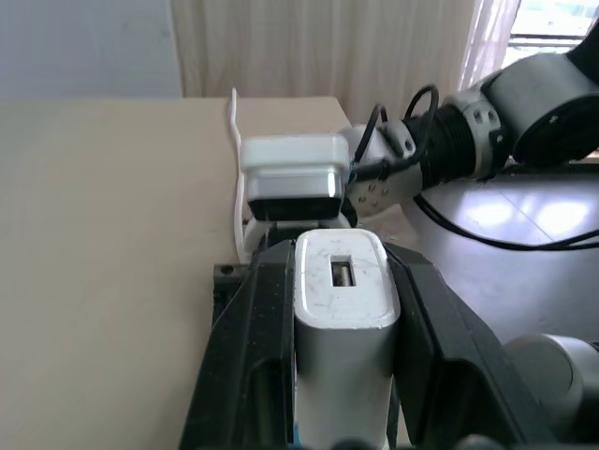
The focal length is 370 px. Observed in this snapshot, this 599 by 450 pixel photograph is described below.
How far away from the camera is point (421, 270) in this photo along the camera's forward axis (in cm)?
8.1

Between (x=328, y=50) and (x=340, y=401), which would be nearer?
(x=340, y=401)

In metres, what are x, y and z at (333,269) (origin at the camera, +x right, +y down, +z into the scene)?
(0.008, 0.010, 0.089)

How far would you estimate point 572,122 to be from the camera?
0.789 ft

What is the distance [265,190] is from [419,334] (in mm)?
107

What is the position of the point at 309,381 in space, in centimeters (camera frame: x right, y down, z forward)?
(0.2, 3.4, 8.1)

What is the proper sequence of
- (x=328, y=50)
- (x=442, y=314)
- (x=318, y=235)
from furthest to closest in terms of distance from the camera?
(x=328, y=50), (x=318, y=235), (x=442, y=314)

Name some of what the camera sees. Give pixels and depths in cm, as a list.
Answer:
- white charger (343, 309): 7.5 cm

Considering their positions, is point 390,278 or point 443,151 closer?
point 390,278

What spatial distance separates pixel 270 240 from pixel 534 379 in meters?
0.266

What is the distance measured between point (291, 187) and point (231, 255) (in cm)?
15.0

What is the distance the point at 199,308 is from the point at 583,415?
30.0 cm

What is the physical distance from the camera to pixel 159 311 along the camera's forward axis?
244mm

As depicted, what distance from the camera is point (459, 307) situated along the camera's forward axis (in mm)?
70

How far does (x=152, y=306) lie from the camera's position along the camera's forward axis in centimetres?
24.8

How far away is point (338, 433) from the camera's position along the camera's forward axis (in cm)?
9.0

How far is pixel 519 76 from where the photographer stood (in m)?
0.257

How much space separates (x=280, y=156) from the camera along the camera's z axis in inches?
6.28
